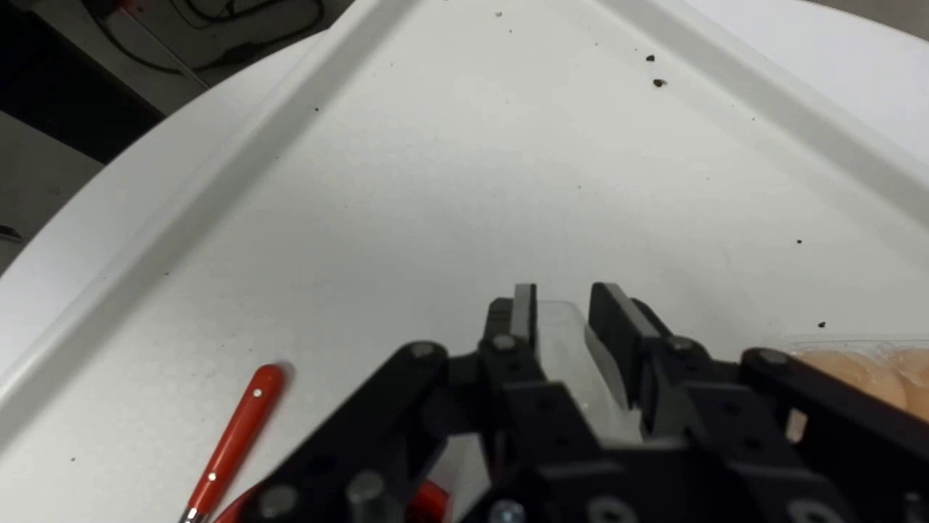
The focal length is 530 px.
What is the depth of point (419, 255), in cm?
32.8
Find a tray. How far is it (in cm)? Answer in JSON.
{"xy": [469, 157], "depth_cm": 33.9}
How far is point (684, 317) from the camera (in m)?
0.320
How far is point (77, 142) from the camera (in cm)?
55.5
